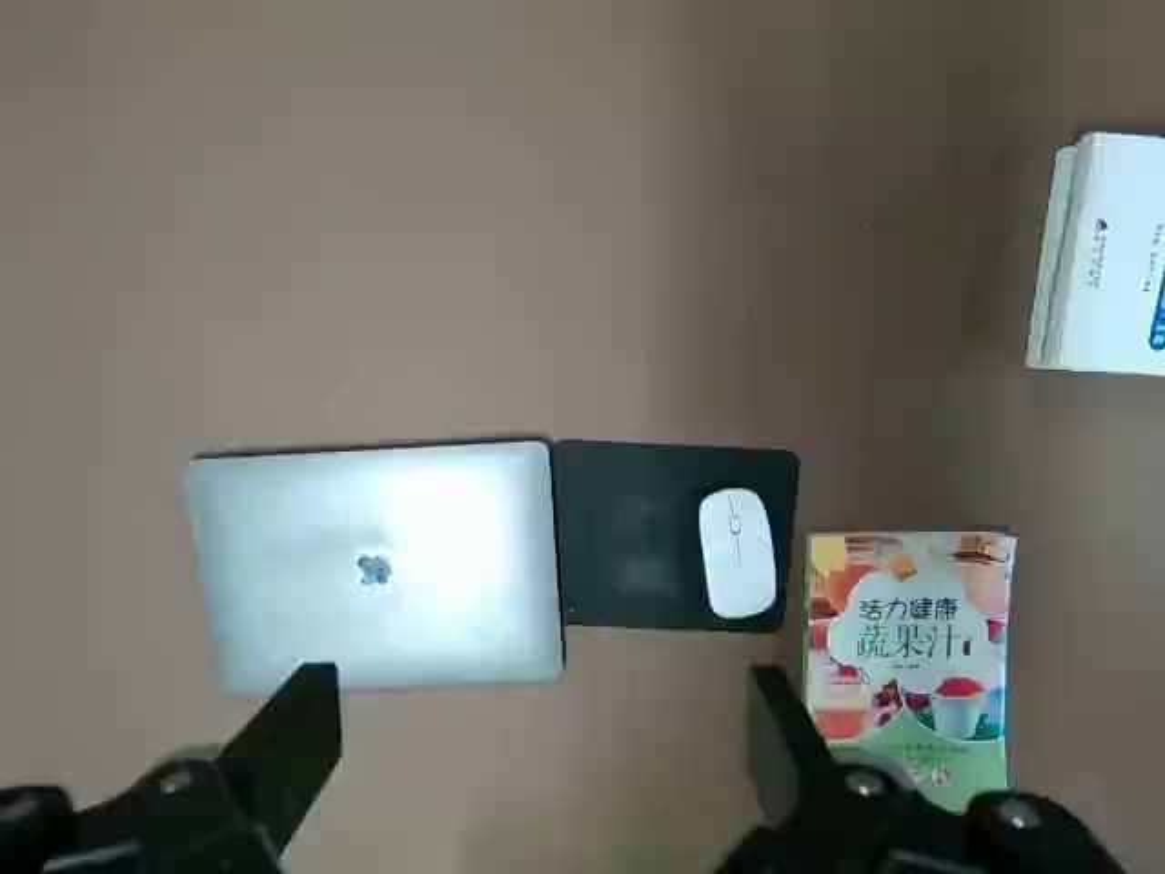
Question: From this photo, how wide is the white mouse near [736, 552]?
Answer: 6 cm

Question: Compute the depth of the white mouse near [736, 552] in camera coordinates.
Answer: 58 cm

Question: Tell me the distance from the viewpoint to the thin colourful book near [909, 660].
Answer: 61 cm

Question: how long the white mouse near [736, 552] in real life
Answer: 11 cm

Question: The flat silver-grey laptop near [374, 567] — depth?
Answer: 60 cm

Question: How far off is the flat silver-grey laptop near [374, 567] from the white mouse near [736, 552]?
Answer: 30 cm

